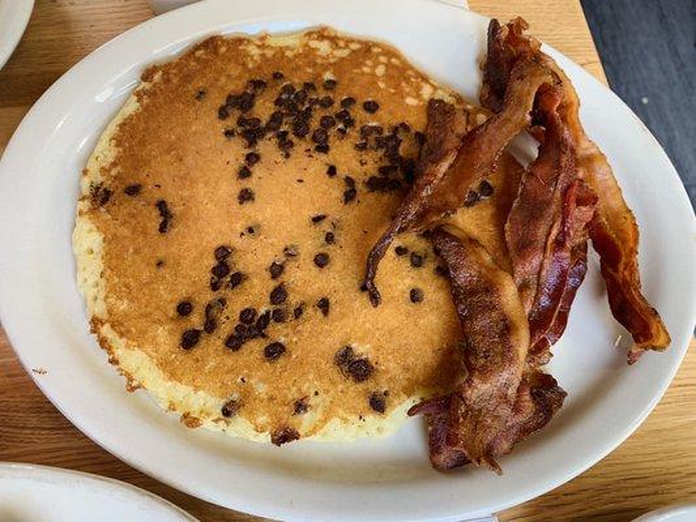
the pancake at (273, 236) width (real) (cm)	19
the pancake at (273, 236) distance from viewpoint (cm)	46
